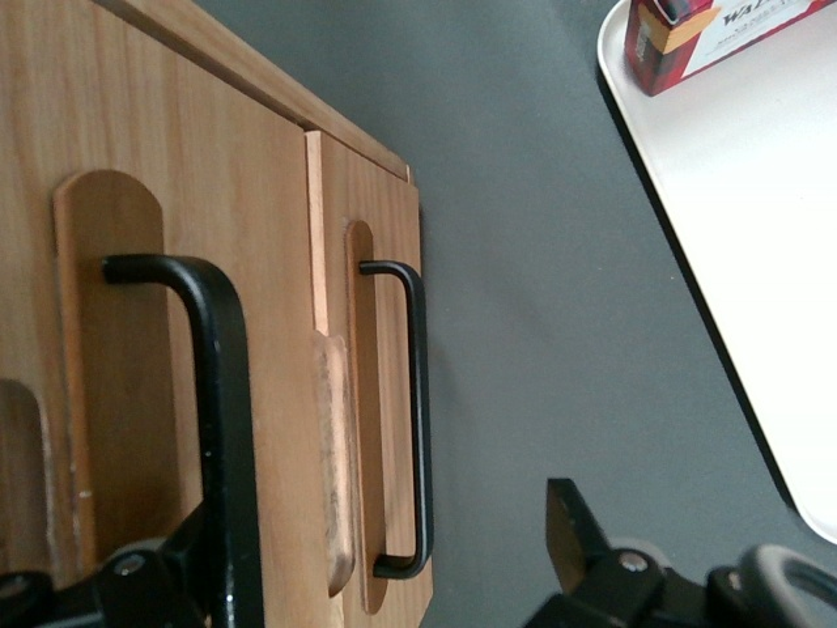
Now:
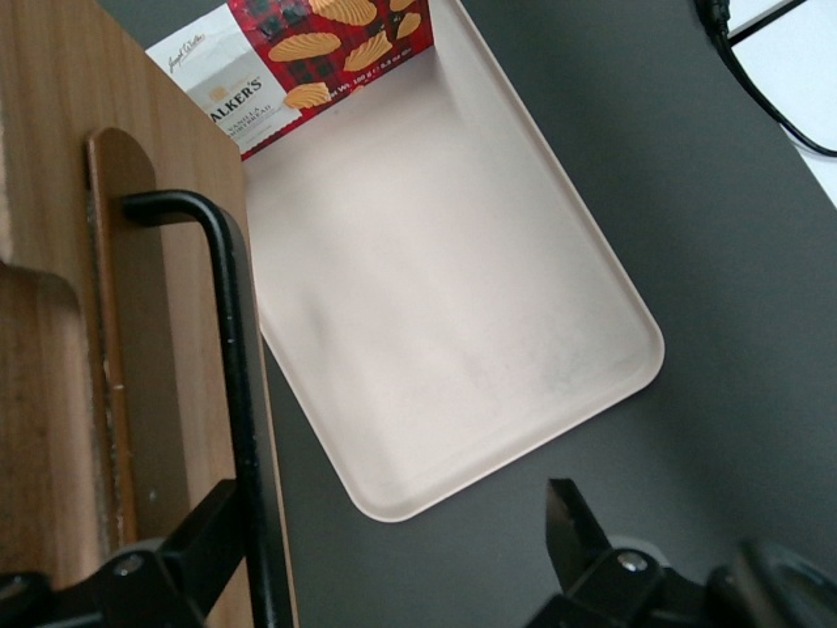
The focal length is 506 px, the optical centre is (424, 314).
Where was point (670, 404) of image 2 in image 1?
out of view
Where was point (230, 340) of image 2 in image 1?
moved
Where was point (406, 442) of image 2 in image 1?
out of view
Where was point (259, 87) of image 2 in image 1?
out of view
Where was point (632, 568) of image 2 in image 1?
on the gripper
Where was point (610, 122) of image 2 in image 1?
out of view
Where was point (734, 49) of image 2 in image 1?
out of view
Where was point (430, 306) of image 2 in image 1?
out of view
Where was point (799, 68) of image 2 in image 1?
out of view
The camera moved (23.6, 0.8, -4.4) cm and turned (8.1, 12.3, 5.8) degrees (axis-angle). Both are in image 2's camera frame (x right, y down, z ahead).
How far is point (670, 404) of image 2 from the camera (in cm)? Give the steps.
Match in image 1: out of view, so can't triangulate
Depth ≈ 38.3 cm
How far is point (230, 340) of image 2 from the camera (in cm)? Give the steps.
Match in image 1: it moved, so can't triangulate
Depth ≈ 13.7 cm
